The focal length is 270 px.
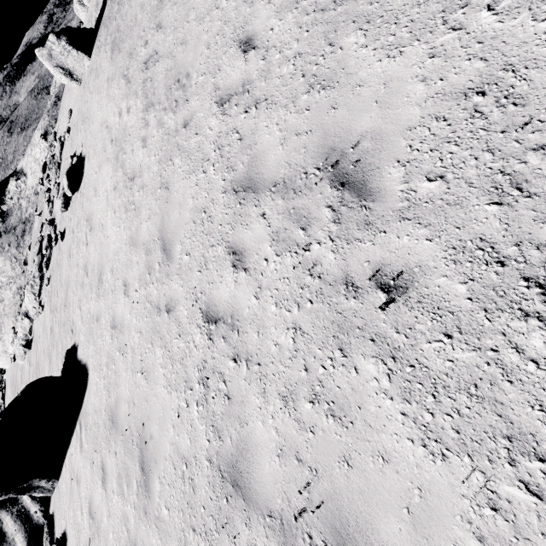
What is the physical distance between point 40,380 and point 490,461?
12027 mm

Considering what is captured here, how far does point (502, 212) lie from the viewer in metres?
2.32

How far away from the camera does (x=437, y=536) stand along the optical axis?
2207 millimetres

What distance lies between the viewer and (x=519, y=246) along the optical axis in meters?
2.21

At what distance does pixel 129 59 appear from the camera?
10.3 metres

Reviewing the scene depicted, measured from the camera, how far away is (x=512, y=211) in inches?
90.0

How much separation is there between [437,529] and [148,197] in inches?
300

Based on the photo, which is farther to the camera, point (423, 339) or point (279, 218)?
point (279, 218)

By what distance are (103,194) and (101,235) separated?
5.66 ft

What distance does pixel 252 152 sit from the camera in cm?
449

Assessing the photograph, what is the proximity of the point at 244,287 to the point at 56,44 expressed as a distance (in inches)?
832

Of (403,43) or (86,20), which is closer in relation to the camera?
(403,43)

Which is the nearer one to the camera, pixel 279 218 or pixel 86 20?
pixel 279 218

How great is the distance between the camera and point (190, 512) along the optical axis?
13.0ft

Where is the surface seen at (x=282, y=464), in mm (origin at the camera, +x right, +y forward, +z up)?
(114, 3160, -2217)

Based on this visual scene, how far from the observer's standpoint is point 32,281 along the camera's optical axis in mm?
16812

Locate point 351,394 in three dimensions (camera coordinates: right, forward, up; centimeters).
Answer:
(81, 282, -126)

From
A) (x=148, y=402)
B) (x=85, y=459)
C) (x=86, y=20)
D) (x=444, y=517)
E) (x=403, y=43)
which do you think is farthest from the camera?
(x=86, y=20)

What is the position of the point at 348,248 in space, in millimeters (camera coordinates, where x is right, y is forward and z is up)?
(867, 3135, 279)

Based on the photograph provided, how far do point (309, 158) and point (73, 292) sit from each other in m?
10.7

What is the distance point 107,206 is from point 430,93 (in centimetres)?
954

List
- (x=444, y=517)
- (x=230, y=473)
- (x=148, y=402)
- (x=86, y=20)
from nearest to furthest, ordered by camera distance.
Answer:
(x=444, y=517) < (x=230, y=473) < (x=148, y=402) < (x=86, y=20)

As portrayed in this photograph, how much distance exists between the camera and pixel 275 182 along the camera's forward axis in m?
4.05
